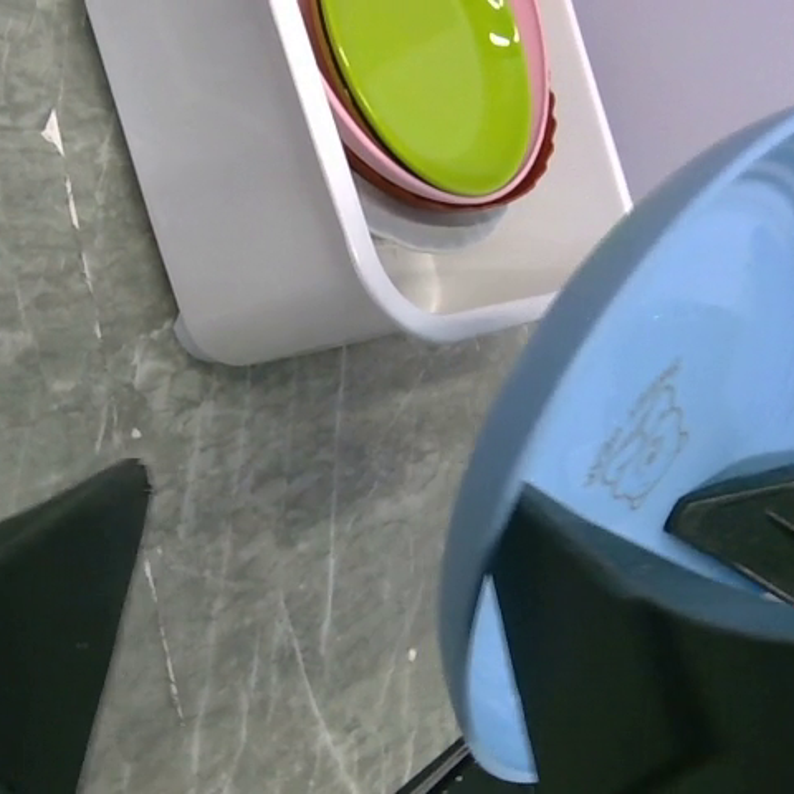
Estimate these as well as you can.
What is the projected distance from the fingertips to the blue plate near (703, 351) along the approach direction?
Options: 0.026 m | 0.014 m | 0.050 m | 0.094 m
0.050 m
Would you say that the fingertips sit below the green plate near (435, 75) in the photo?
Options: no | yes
yes
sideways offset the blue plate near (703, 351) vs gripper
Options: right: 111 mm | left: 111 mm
right: 111 mm
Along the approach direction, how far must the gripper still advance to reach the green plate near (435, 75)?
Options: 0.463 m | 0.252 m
0.252 m
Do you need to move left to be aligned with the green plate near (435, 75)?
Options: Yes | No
No
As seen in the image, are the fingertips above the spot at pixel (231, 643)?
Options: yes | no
yes
